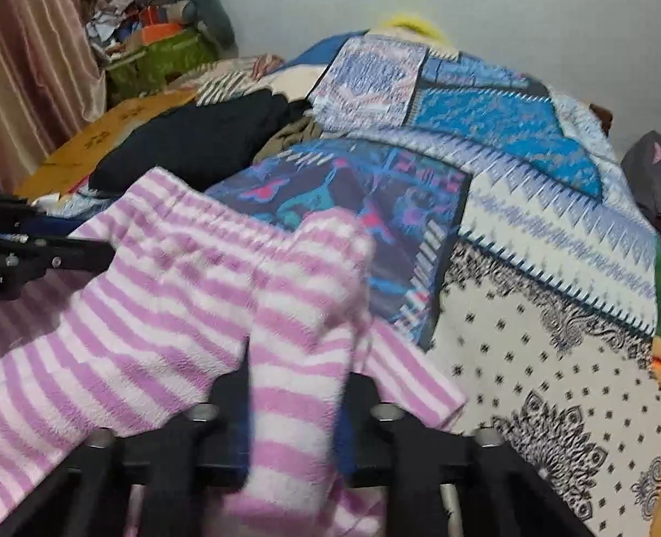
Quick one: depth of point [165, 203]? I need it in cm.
Point [165, 203] has a depth from the camera of 17.5 cm.

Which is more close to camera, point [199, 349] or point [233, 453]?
Depth-wise, of point [199, 349] and point [233, 453], the nearer is point [233, 453].

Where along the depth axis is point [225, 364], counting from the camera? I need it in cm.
The depth at point [225, 364] is 11.9 cm.

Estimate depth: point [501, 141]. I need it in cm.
As far as I can tell, point [501, 141] is 30.4 cm from the camera.

